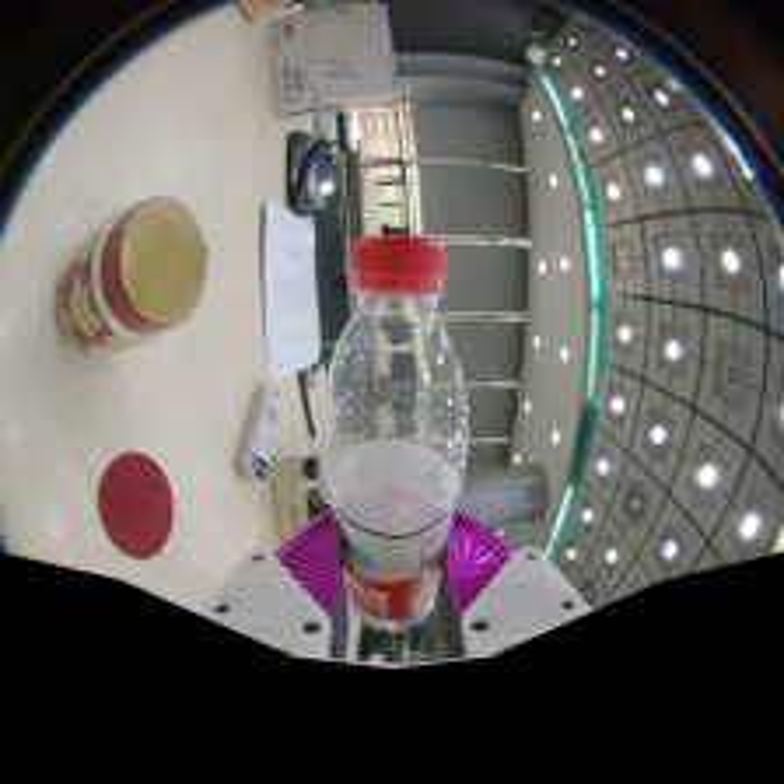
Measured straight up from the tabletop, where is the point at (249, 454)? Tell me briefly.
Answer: Its height is 22 millimeters.
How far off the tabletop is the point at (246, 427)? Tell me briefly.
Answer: It's 0 millimeters up.
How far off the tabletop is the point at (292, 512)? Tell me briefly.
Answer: It's 32 millimeters up.
